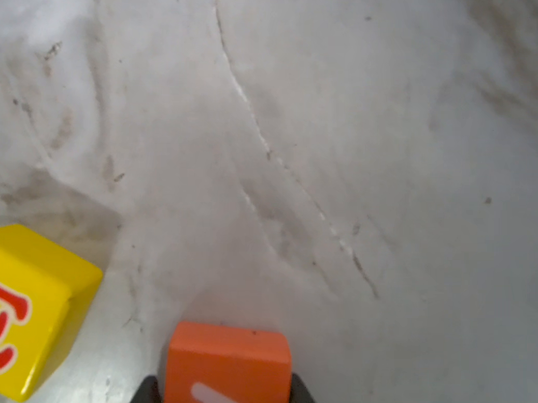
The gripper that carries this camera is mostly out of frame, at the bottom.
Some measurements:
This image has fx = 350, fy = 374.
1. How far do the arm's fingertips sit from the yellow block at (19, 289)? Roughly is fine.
0.06 m.
